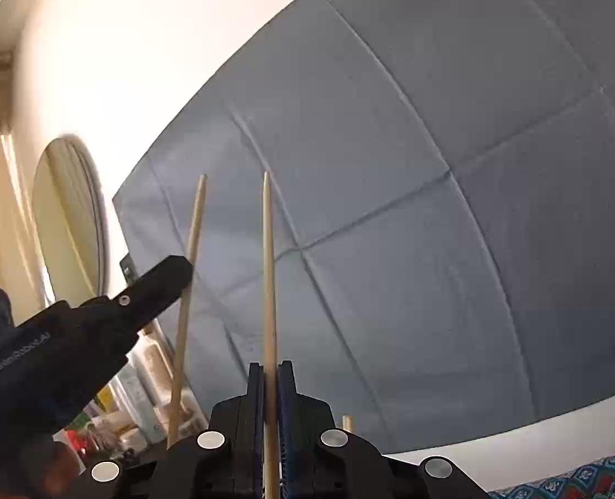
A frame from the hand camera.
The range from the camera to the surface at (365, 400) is 417 millimeters.
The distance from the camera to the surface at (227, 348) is 537 millimeters.
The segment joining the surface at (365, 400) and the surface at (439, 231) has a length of 239 millimeters.
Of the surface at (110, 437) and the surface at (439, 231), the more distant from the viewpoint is the surface at (110, 437).
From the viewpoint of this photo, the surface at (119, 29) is 577 millimeters away.
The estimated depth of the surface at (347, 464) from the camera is 67 millimeters.
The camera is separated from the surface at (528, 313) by 301 millimeters.
